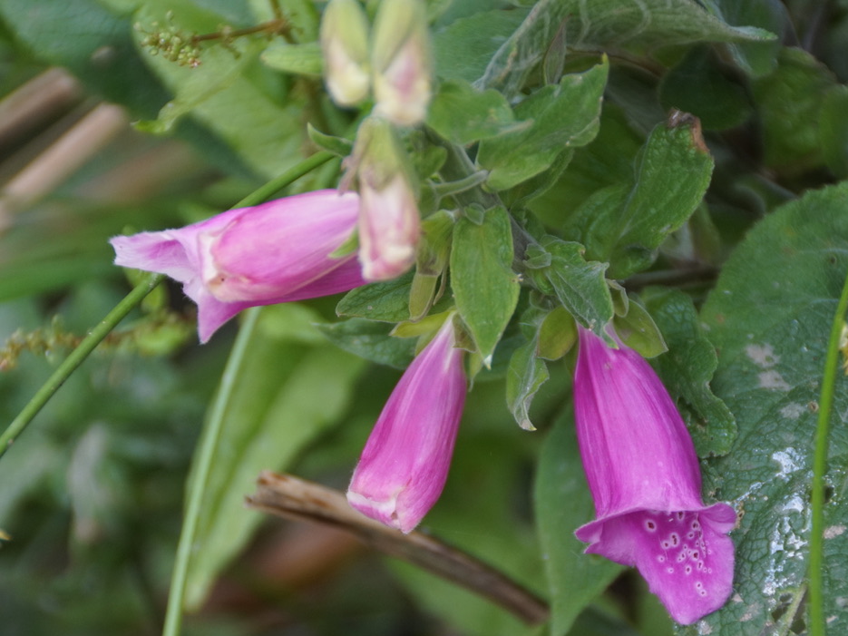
**Question:** What's the overall length of the foxglove flower at 648,484? Use mm.
**Answer:** 45 mm

**Question:** What would you say the width of the foxglove flower at 648,484 is? Use mm.
**Answer:** 20 mm

**Question:** how far apart the foxglove flower at 648,484 and the dried brown stick at 394,542
Use mm.
**Answer:** 83 mm

**Question:** Can you tell how far the veined green leaf at 264,439 is from the camera? Use mm.
**Answer:** 287 mm

